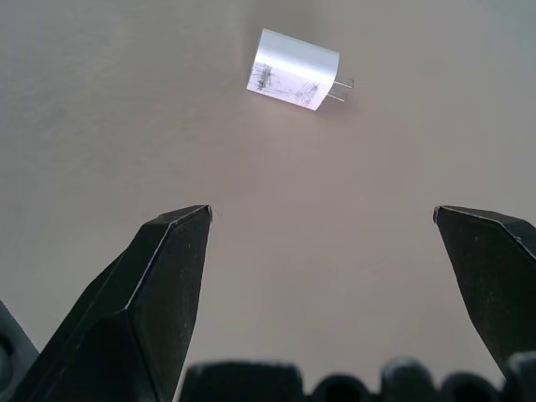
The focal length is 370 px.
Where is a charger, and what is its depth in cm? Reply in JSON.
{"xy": [291, 68], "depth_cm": 21.2}
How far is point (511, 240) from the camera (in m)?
0.071
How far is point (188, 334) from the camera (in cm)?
8.2
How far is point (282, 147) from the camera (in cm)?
23.5
